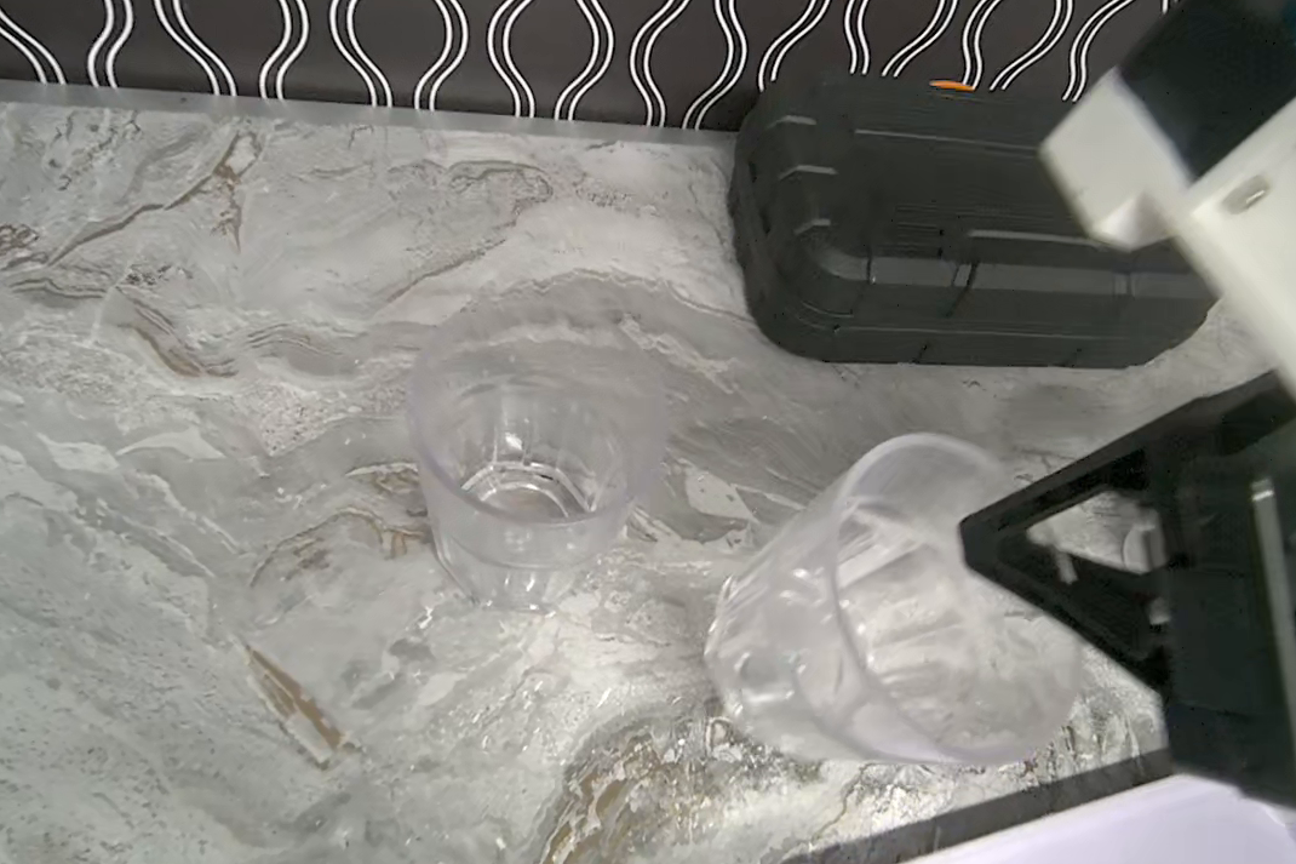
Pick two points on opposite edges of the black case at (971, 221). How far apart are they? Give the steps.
Physical span ~ 13.9 cm
Edges: (968, 364), (975, 94)
Apparent span = sqrt((975 - 968)**2 + (364 - 94)**2) = 270 px
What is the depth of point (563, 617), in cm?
32.3
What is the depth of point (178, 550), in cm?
30.1
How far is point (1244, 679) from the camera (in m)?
0.164
